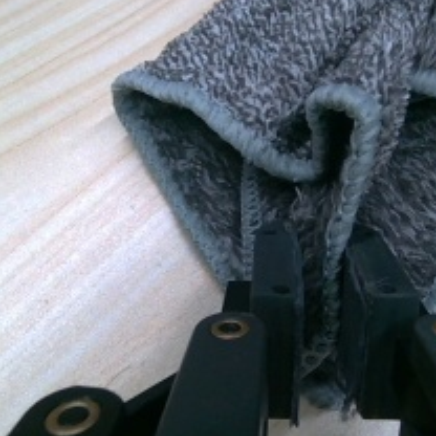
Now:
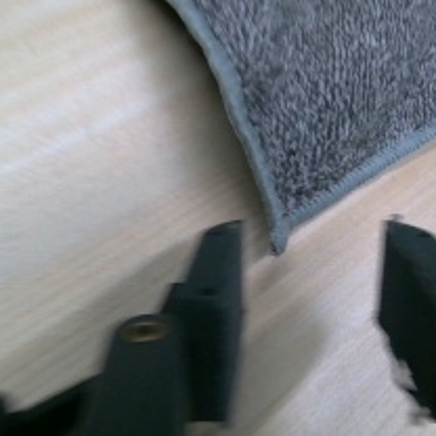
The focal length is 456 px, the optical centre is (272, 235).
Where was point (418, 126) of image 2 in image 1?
hidden
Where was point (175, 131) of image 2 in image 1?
hidden
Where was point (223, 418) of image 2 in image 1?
on the gripper
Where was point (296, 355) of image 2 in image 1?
out of view
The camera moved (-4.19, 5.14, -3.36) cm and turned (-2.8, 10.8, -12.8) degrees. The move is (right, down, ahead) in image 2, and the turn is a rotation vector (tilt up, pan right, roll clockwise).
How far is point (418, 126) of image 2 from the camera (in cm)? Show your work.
Match in image 1: hidden, so can't triangulate
Depth ≈ 14.6 cm
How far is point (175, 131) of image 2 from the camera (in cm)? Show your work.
Match in image 1: hidden, so can't triangulate
Depth ≈ 12.5 cm
